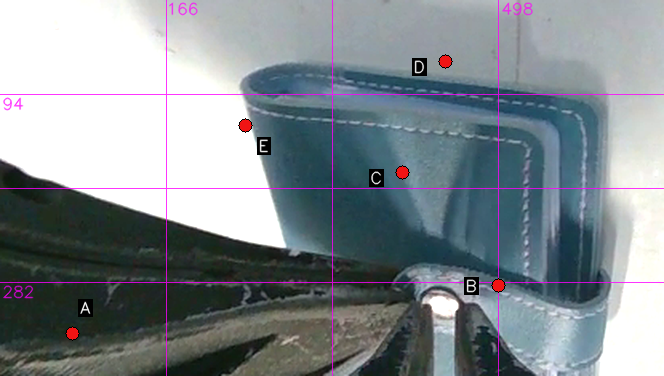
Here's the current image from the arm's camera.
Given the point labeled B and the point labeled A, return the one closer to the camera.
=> the point labeled A
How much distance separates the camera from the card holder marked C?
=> 14cm
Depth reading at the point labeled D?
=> 14cm
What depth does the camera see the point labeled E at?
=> 19cm
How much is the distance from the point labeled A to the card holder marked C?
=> 7cm
